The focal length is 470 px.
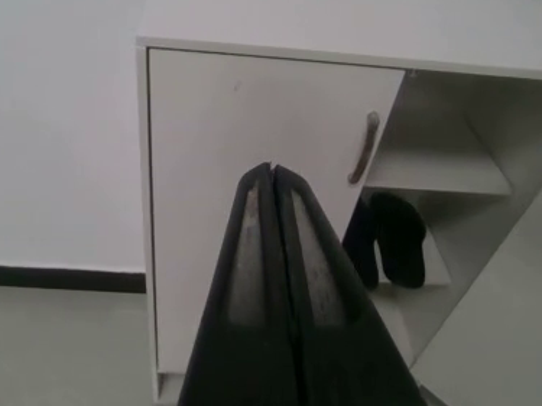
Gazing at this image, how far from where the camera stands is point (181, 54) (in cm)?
38.5

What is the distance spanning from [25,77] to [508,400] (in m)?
0.87

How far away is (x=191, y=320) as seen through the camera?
0.67 m

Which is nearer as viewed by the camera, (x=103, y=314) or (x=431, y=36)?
(x=431, y=36)

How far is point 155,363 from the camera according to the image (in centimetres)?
74.2

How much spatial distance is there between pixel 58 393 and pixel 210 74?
750mm

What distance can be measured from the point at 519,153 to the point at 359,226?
26.8cm

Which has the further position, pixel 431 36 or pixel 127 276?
pixel 127 276

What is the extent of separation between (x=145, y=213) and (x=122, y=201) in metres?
0.38

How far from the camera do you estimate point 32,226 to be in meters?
0.89

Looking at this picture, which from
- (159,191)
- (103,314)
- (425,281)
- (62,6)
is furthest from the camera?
(103,314)

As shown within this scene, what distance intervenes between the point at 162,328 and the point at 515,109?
1.860 ft

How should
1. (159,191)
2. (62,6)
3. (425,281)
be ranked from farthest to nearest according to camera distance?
1. (425,281)
2. (62,6)
3. (159,191)

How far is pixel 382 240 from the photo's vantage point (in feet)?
2.70

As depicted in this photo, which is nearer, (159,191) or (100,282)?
(159,191)

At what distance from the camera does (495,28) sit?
50.3 cm

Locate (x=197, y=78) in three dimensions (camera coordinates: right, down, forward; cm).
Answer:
(-6.4, -10.7, 40.3)

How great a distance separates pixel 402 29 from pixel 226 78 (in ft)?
0.60

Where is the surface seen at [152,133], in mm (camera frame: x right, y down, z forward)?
(-111, -64, 433)

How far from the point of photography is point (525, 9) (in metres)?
0.57

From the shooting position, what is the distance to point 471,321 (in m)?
0.72

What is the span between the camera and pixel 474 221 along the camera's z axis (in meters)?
0.73

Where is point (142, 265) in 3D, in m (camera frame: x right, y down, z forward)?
(-0.275, 0.132, 0.990)
